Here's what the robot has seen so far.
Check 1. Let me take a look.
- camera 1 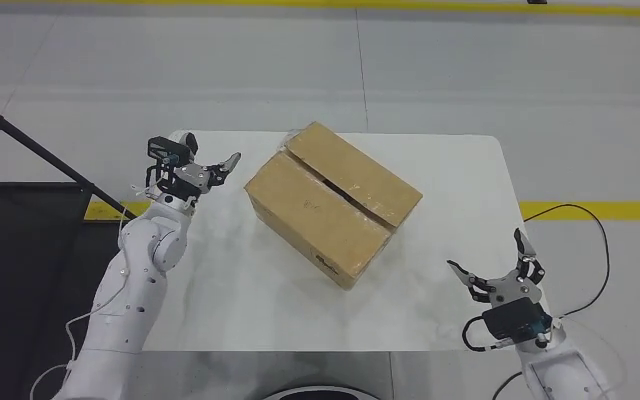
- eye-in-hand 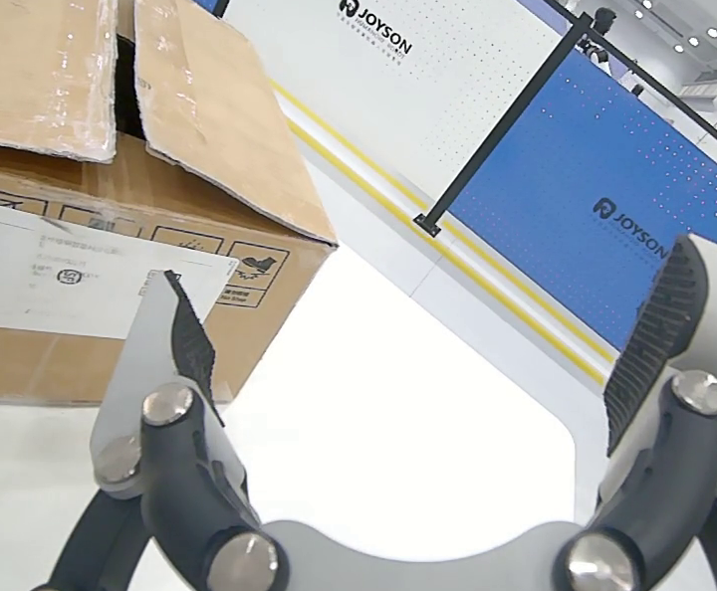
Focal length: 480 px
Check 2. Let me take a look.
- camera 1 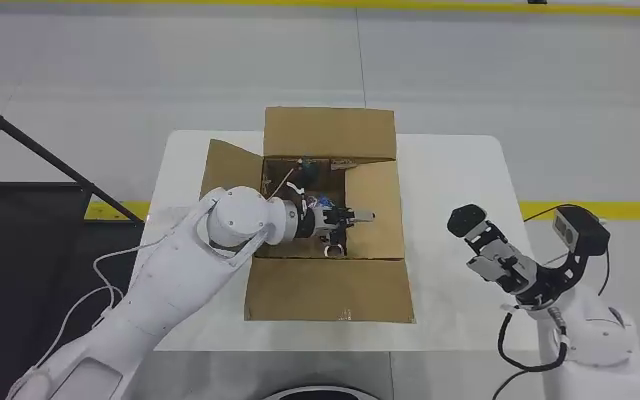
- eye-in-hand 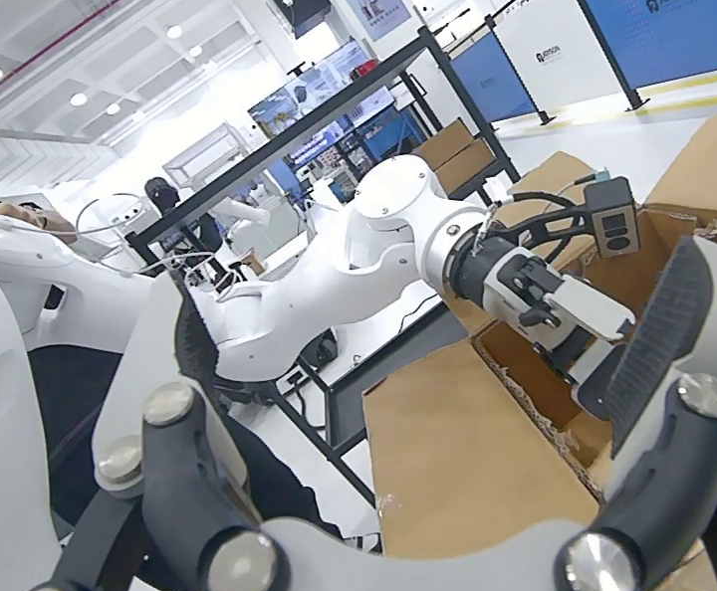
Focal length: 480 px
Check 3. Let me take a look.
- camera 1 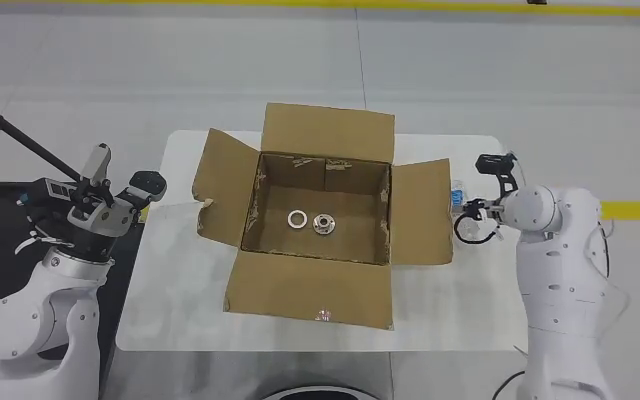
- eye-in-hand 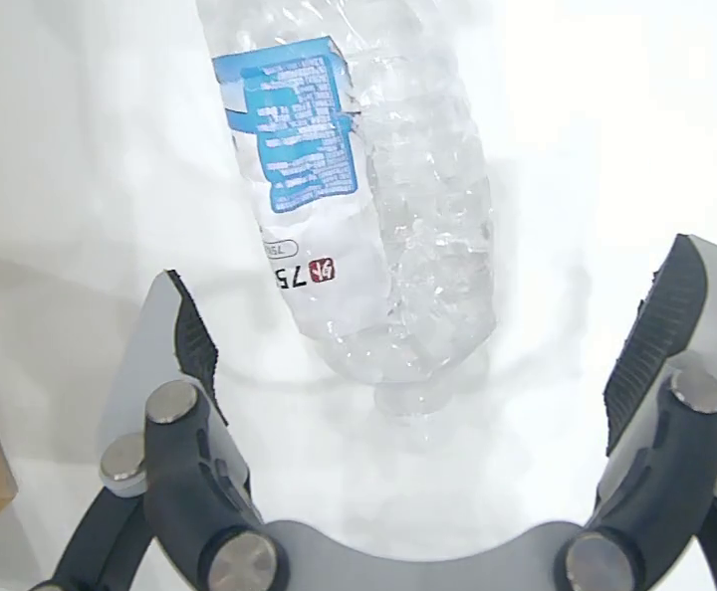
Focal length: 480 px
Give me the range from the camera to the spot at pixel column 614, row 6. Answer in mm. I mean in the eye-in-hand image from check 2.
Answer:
2504
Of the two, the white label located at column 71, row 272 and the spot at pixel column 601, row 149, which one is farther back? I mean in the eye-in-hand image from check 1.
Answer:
spot at pixel column 601, row 149
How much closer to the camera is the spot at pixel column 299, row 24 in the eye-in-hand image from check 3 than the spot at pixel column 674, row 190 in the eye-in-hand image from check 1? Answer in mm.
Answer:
1707
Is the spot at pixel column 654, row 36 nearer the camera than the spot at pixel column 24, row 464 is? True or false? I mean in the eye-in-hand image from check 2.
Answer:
false
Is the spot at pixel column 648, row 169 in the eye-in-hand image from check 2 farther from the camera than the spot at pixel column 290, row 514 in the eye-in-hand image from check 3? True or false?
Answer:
true
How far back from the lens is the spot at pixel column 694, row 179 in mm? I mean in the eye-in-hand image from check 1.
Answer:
1779
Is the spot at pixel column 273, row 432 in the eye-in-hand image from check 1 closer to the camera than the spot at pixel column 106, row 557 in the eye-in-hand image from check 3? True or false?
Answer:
false
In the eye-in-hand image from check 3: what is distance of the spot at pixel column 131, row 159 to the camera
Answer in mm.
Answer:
212
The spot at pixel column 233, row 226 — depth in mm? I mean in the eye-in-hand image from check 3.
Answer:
215
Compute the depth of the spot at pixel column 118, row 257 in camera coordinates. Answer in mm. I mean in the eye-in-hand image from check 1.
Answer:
257
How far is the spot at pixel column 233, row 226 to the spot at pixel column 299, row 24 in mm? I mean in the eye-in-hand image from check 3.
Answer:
107
